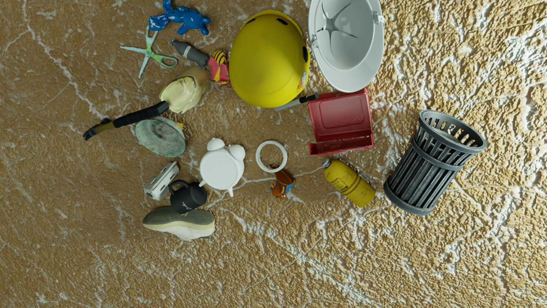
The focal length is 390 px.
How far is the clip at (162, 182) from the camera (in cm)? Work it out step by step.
Edges: (145, 193), (177, 161)
Physical size parallel to the image plane ≈ 13.9 cm
Size in the image = √((177 − 145)² + (193 − 161)²) = 45 px
Depth = focal length × physical size ÷ size in the image = 390 × 13.9 ÷ 45 = 120.5 cm
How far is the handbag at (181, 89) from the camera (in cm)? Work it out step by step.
Edges: (168, 108), (208, 72)
Physical size parallel to the image plane ≈ 14.3 cm
Size in the image = √((208 − 168)² + (108 − 72)²) = 54 px
Depth = focal length × physical size ÷ size in the image = 390 × 14.3 ÷ 54 = 103.3 cm
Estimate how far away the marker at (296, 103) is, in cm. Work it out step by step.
Edges: (274, 109), (318, 94)
Physical size parallel to the image plane ≈ 12.2 cm
Size in the image = √((318 − 274)² + (109 − 94)²) = 46 px
Depth = focal length × physical size ÷ size in the image = 390 × 12.2 ÷ 46 = 103.4 cm
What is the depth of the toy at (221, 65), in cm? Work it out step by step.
Edges: (216, 49), (221, 85)
Physical size parallel to the image plane ≈ 9.5 cm
Size in the image = √((221 − 216)² + (85 − 49)²) = 36 px
Depth = focal length × physical size ÷ size in the image = 390 × 9.5 ÷ 36 = 102.9 cm
